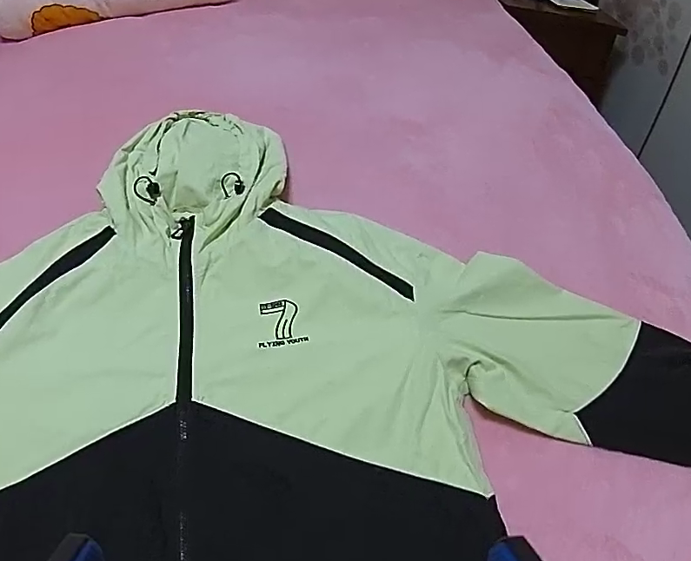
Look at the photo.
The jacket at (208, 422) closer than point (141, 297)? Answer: yes
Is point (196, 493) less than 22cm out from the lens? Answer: no
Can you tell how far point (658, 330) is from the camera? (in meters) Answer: Looks like 0.579m.
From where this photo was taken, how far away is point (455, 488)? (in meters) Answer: I'd estimate 0.425m.
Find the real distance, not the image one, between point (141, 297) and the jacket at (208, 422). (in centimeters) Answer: 17.6cm or so.
